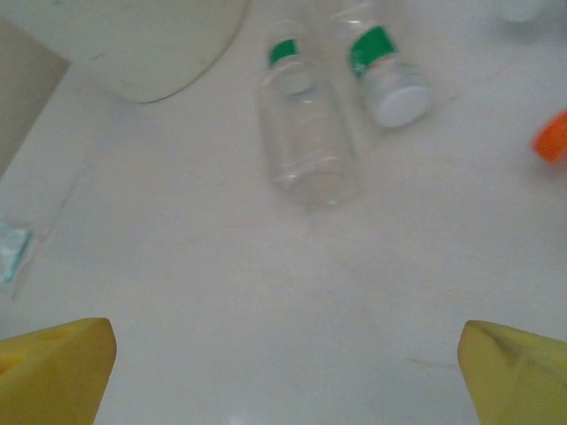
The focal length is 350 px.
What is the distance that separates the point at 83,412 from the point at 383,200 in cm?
20.9

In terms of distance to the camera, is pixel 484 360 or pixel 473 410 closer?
pixel 484 360

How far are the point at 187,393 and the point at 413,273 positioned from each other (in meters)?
0.187

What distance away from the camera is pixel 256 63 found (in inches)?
14.12

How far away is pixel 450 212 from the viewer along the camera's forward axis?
222 mm

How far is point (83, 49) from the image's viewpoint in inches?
12.66

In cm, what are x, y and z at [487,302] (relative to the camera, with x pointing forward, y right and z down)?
(19.6, 11.7, 5.1)

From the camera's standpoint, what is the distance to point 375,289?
226 mm

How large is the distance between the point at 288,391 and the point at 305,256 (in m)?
0.091

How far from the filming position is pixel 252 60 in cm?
36.4

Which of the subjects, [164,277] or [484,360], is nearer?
[484,360]

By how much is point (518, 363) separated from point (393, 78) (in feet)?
0.634

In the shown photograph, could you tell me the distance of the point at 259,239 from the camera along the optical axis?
280mm

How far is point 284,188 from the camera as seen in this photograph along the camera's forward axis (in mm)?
232

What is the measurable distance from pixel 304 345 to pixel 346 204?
103 mm

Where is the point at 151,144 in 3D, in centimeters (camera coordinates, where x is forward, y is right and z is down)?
(39.0, -14.6, -7.6)

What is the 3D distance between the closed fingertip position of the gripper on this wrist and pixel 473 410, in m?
0.150

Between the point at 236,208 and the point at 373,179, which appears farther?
the point at 236,208

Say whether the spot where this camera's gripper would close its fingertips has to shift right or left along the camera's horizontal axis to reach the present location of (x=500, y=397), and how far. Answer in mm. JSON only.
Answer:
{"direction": "right", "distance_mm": 48}

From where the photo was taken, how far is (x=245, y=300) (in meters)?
0.266

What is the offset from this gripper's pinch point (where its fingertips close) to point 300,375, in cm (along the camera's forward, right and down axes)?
(13.4, 1.1, 7.4)

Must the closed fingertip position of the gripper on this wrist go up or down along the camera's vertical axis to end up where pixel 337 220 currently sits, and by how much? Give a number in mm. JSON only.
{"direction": "up", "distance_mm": 27}

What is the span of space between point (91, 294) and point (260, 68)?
28.5 centimetres

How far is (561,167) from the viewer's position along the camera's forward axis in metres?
0.202

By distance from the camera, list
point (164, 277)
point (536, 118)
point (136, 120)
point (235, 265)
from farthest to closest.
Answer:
point (136, 120) > point (164, 277) > point (235, 265) > point (536, 118)

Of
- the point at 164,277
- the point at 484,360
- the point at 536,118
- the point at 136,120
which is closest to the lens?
the point at 484,360

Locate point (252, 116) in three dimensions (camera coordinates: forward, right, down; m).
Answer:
(0.333, -0.028, -0.092)
